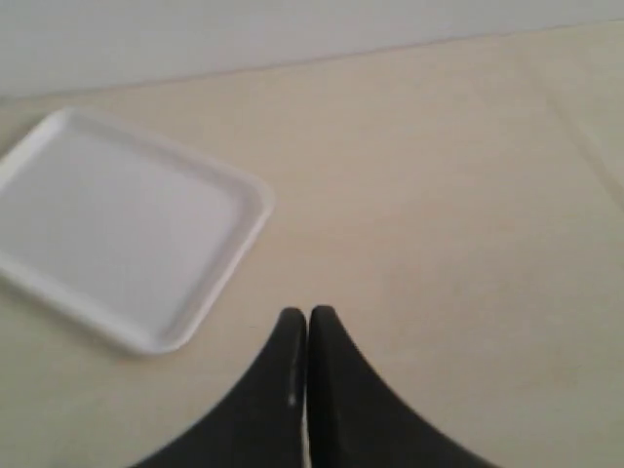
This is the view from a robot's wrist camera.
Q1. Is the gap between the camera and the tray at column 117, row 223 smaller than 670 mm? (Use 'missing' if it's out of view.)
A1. Yes

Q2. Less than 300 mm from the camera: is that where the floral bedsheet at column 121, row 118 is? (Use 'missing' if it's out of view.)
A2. missing

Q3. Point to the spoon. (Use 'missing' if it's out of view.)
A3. missing

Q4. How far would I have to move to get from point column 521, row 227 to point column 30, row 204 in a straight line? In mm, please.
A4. 466 mm

